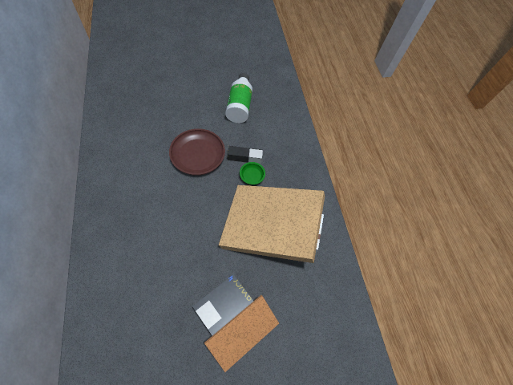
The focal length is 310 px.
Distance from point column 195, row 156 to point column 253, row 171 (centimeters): 14.7 cm
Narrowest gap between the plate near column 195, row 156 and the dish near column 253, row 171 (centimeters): 4.7 cm
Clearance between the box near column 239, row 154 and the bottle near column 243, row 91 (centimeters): 9.3 cm
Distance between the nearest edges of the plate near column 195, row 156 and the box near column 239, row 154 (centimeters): 0.7 cm
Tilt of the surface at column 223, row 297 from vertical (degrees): 90 degrees
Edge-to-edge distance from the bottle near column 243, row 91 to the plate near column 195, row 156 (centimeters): 6.0 cm
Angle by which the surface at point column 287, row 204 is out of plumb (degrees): 69 degrees
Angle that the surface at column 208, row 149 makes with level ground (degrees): 0 degrees
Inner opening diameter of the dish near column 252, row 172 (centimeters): 5.3 cm
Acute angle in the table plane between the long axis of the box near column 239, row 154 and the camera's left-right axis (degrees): 5 degrees
